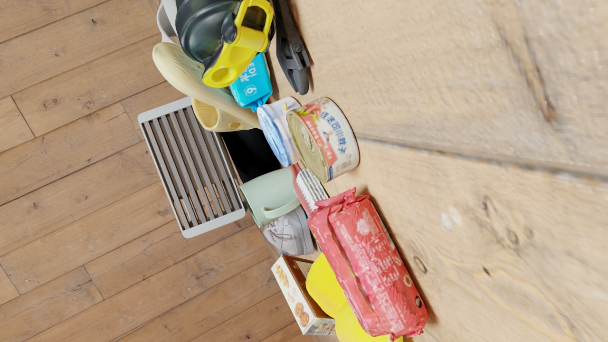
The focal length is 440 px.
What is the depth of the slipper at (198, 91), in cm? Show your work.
Edge pixels: (155, 45), (248, 129)
Physical span parallel to the image plane: about 19.6 cm
Apparent span = sqrt((248 - 155)^2 + (129 - 45)^2) = 125 px
Distance from the camera = focal length * physical span / apparent span = 440 * 19.6 / 125 = 69.0 cm
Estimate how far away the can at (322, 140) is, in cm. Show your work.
Edge pixels: (309, 102), (339, 175)
Physical span parallel to the image plane: about 8.4 cm
Apparent span = sqrt((339 - 309)^2 + (175 - 102)^2) = 79 px
Distance from the camera = focal length * physical span / apparent span = 440 * 8.4 / 79 = 46.8 cm
